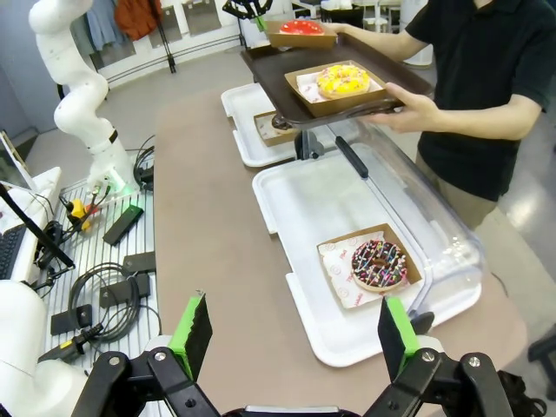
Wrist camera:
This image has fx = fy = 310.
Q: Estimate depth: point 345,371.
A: Around 0.423 m
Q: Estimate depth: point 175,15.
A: Around 3.327 m
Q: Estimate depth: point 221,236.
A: Around 0.632 m
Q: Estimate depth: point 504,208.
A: Around 1.568 m
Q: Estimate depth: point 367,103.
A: Around 0.463 m
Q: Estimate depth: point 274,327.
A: Around 0.489 m
